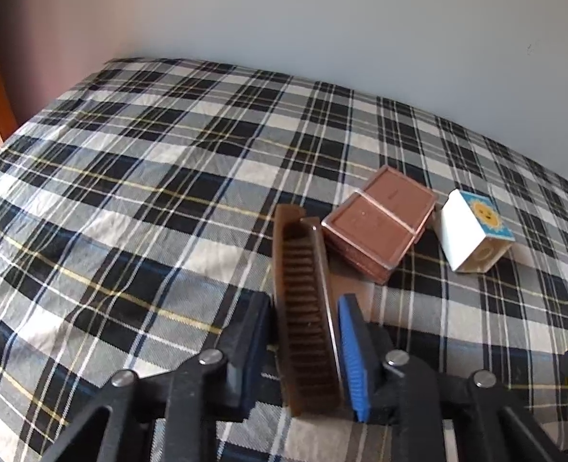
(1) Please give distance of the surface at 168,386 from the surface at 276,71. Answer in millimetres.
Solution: around 323 mm
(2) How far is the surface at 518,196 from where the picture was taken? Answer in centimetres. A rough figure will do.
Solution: around 21 cm
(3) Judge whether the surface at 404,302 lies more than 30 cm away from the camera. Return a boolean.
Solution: false
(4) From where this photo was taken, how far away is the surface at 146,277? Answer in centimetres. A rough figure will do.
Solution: around 13 cm
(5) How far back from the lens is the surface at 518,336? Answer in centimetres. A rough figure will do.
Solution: around 12 cm
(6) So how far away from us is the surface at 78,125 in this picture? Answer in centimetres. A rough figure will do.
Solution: around 20 cm
